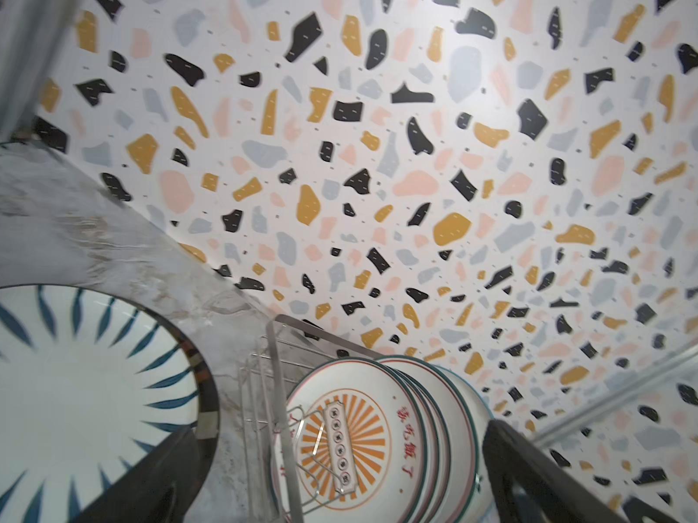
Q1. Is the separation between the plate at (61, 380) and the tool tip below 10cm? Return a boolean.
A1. False

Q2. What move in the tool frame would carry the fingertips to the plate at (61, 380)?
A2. 21.8cm to the left / 8.5cm down / 11.4cm forward

